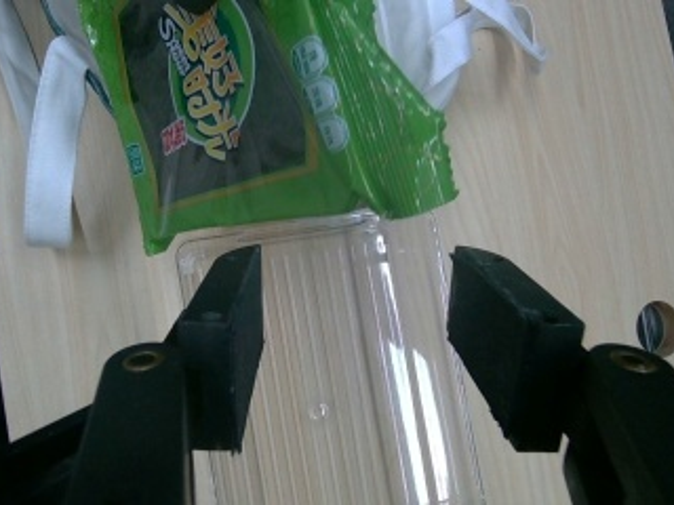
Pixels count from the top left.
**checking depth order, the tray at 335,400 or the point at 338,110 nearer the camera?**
The point at 338,110

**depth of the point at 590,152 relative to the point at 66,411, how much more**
About 119 mm

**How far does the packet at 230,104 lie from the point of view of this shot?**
About 145 mm

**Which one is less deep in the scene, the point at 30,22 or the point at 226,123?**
The point at 226,123

